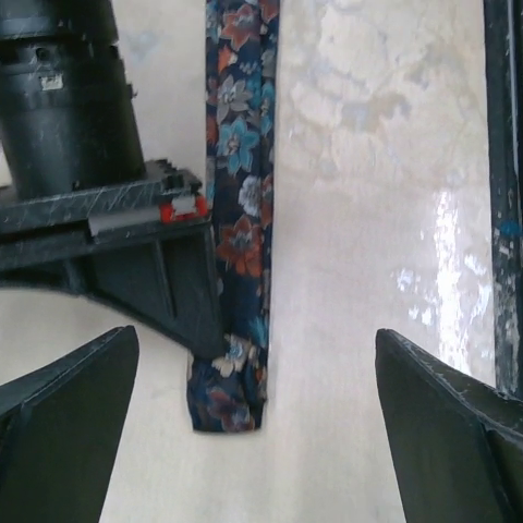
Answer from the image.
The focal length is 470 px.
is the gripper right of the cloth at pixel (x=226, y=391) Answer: yes
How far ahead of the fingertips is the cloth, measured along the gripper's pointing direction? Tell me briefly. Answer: Approx. 3.2 cm.
